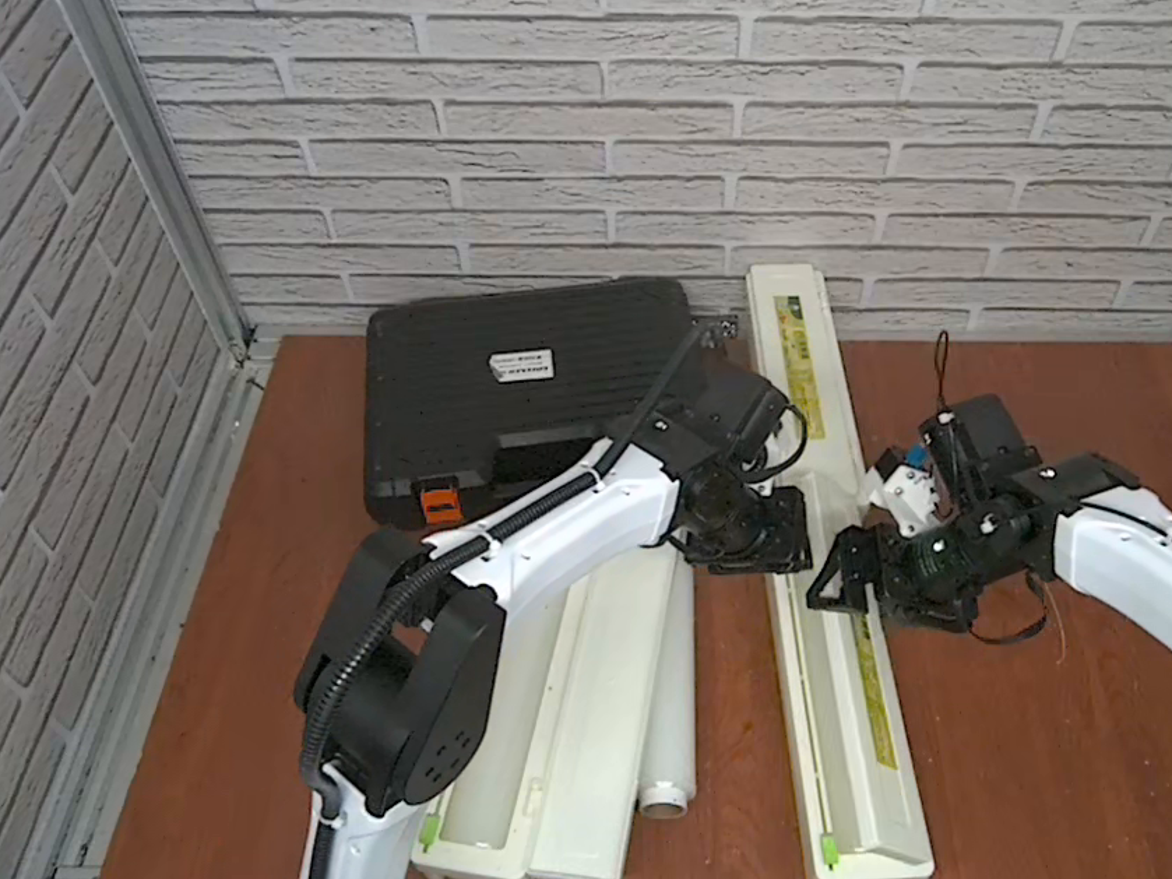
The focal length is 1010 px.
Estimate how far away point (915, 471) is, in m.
0.84
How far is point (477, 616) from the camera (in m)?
0.52
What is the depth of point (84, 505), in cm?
96.0
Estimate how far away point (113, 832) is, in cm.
86.3
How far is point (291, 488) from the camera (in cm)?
108.0
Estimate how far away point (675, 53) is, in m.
1.00
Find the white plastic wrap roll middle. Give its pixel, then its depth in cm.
(671, 774), 84.8 cm
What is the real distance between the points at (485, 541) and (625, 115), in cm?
63.2
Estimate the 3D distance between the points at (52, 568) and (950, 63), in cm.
96.9
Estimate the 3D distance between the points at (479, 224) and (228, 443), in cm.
38.2
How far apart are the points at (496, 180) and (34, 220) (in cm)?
43.9
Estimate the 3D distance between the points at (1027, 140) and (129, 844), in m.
1.09
